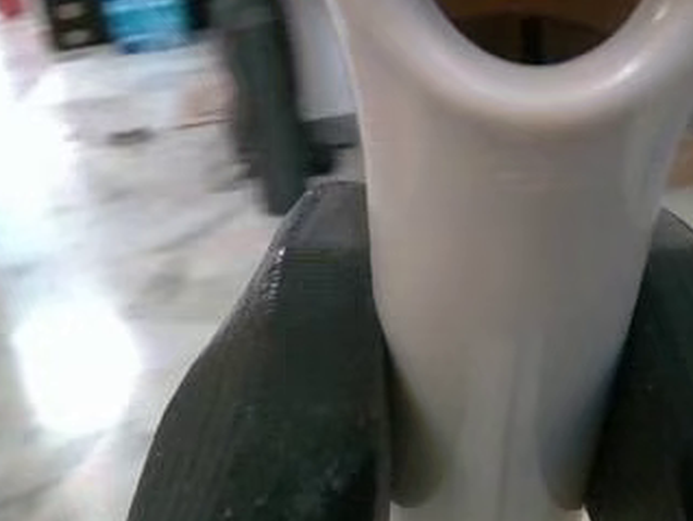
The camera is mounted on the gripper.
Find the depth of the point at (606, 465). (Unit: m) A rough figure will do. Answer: The depth is 0.08 m.
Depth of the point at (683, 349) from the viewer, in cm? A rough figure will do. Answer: Depth: 7 cm.
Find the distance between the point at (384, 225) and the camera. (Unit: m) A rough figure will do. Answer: It's roughly 0.06 m from the lens.
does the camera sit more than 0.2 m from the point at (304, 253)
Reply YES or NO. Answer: NO
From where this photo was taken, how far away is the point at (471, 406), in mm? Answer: Looks like 70 mm.
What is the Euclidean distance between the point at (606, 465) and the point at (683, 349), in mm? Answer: Around 15 mm, point to point.
